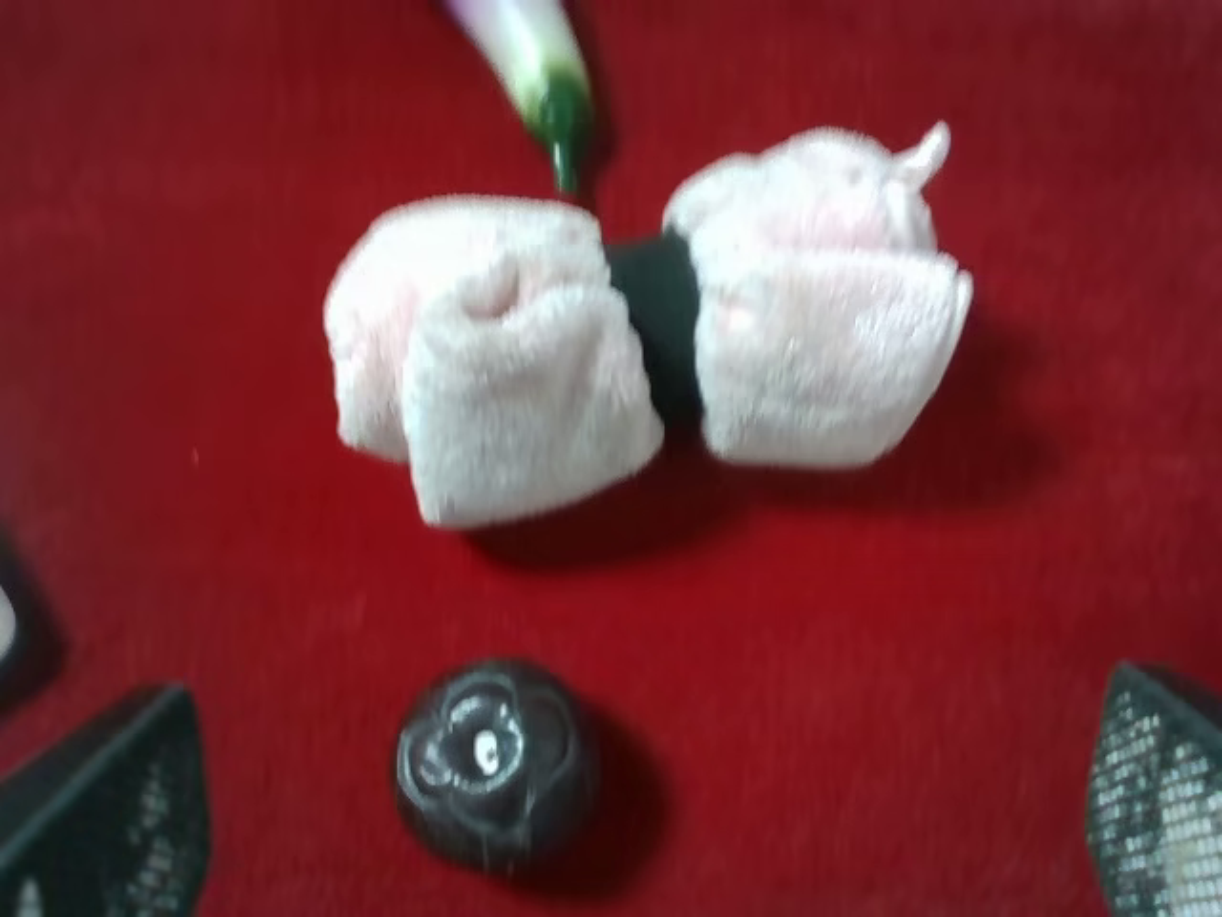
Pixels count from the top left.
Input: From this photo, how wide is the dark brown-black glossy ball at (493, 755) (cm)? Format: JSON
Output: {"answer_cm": 5.5}
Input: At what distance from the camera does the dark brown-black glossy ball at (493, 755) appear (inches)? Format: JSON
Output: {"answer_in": 12.3}
